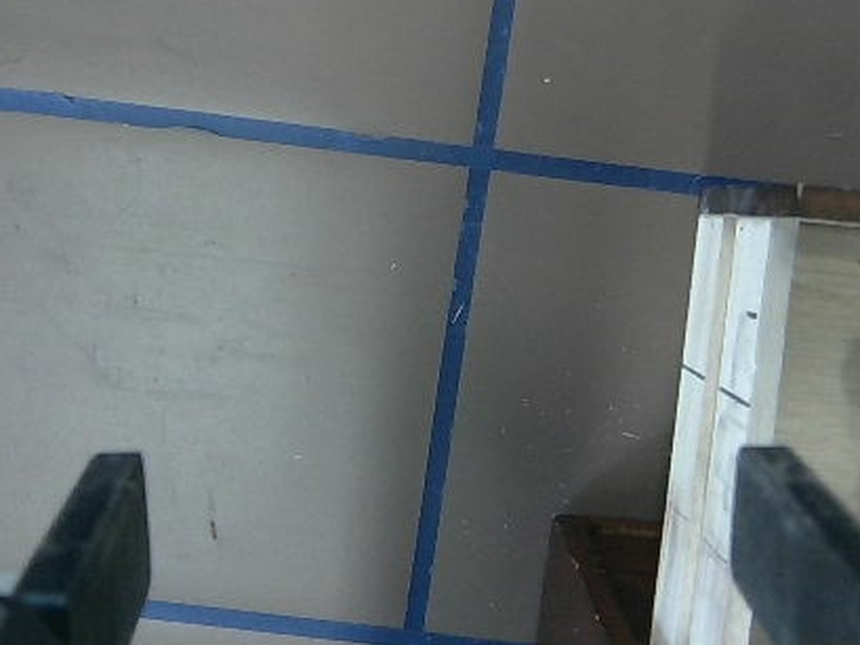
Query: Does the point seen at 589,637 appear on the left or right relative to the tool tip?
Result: right
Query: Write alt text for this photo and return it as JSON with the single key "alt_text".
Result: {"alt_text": "View between two dark gripper fingers of a scuffed grey surface crossed by blue lines, with white-edged and dark brown wooden pieces at the right."}
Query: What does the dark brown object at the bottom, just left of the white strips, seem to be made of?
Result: It seems to be made of wood.
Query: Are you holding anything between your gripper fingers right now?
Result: No, the fingers are wide apart and nothing is gripped between them.
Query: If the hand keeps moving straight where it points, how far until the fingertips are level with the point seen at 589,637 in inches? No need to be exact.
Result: around 8 inches
